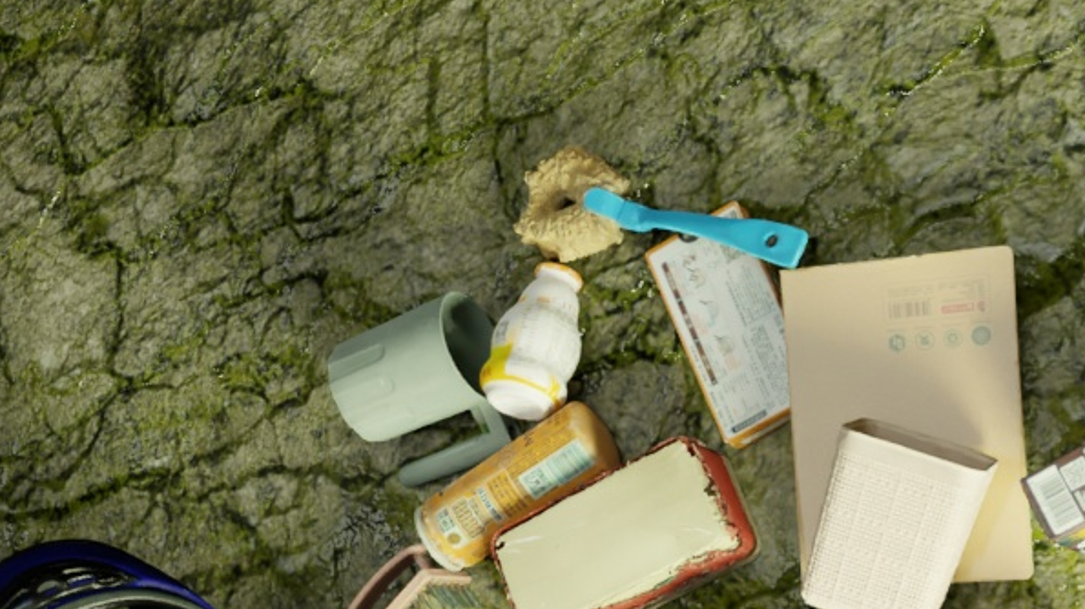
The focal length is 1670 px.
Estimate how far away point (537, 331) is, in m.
1.146
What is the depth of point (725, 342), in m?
1.123
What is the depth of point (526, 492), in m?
1.151
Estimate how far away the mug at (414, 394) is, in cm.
121.5
